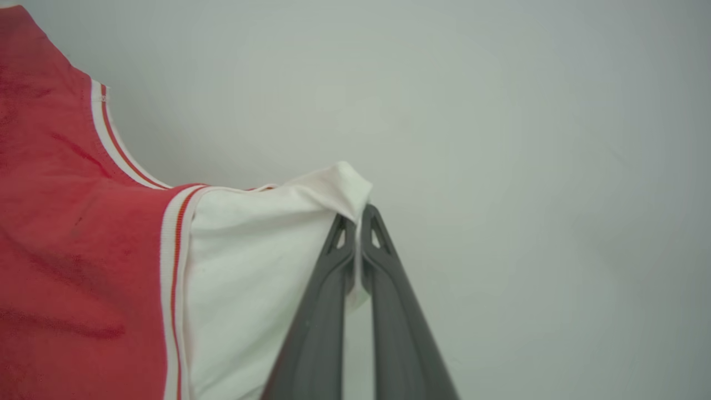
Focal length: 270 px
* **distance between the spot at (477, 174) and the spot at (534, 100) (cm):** 9.8
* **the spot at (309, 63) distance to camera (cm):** 29.7
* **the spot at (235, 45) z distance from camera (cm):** 29.9
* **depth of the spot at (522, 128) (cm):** 29.2
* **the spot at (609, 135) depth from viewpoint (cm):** 28.3
